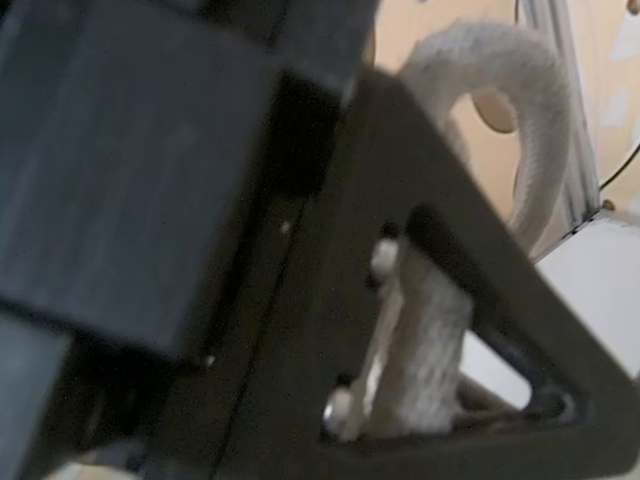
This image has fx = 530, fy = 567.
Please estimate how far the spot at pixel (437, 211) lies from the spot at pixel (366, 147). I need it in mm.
About 14 millimetres.
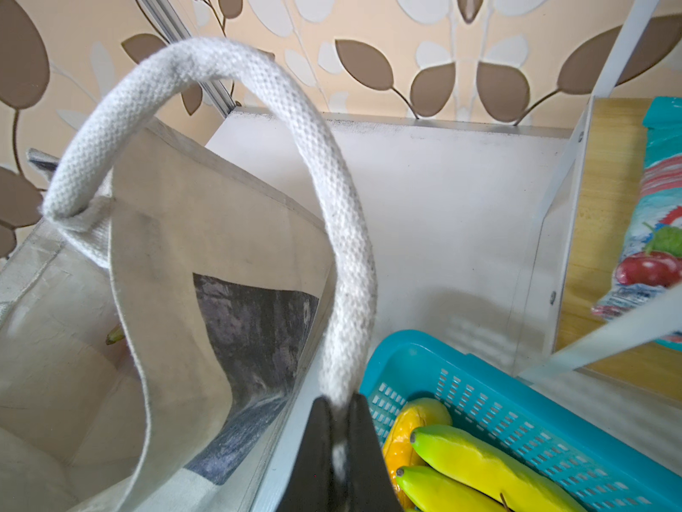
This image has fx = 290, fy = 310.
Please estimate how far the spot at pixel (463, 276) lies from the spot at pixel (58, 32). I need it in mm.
About 748 millimetres.
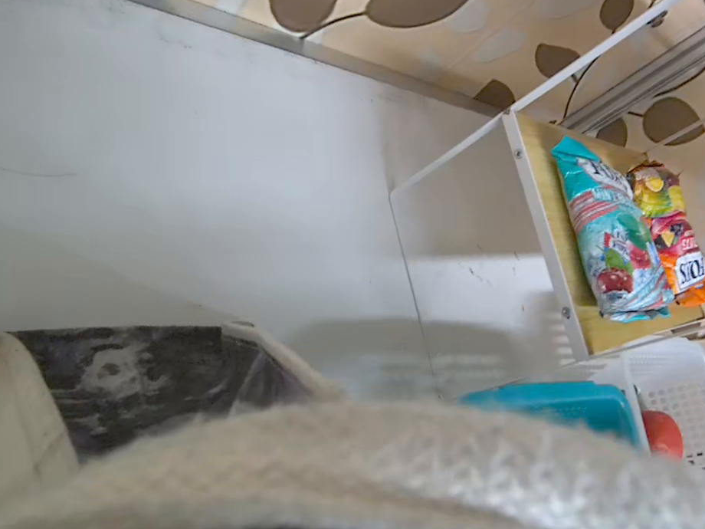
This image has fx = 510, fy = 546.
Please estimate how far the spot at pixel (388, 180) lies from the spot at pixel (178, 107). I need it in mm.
About 205 millimetres.
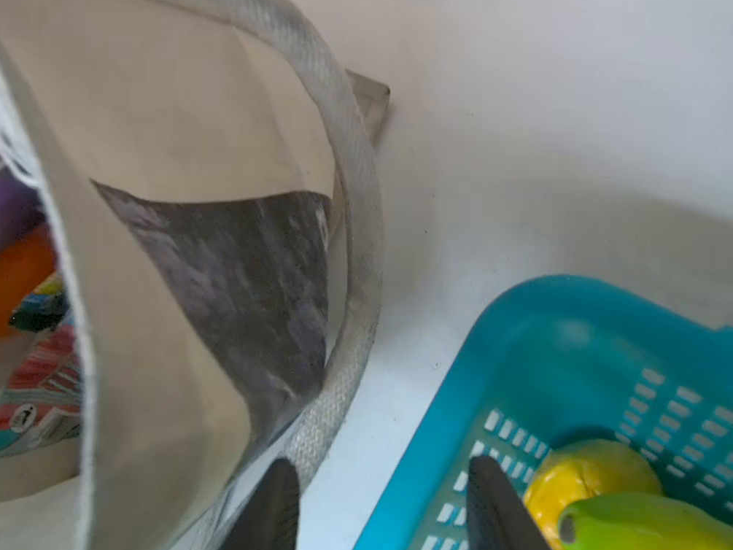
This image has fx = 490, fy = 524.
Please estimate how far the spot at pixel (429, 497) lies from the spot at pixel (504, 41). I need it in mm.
About 286 millimetres.
